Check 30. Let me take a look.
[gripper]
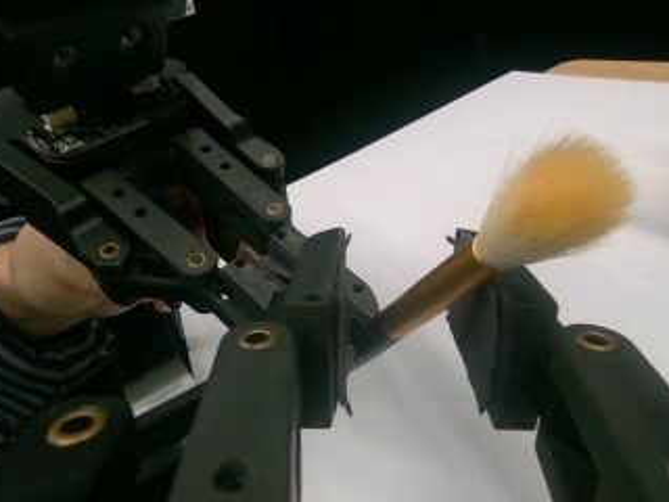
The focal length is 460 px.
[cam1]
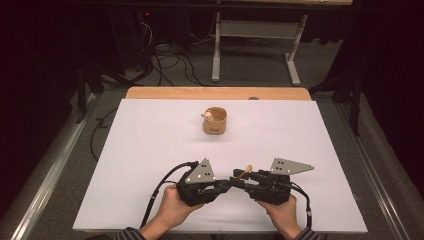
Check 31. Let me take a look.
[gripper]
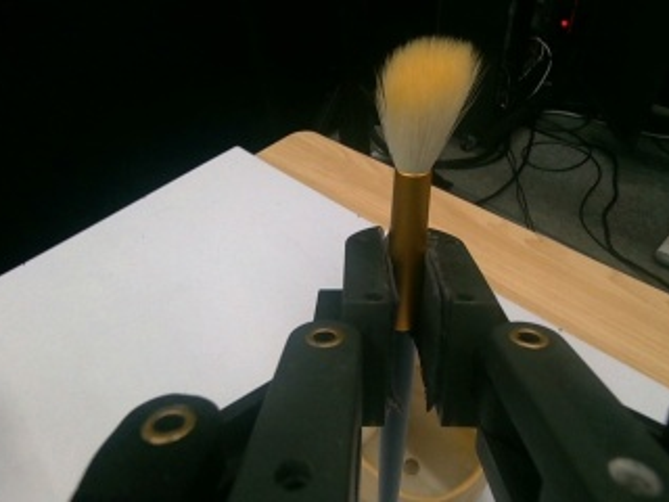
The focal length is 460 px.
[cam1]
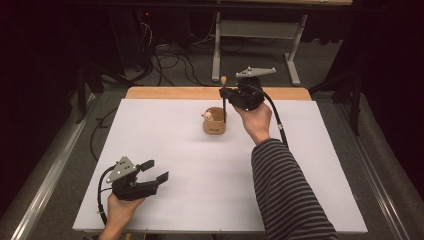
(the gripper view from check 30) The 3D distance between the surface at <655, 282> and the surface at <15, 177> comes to 0.285 metres.
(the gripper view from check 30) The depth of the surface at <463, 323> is 0.085 metres.
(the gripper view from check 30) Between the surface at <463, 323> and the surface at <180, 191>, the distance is 0.121 metres.
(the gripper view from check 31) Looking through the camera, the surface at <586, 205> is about 1.411 metres away.
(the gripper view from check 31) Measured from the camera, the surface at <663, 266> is 1.202 metres away.
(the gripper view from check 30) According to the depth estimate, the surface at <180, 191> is 0.169 metres from the camera.
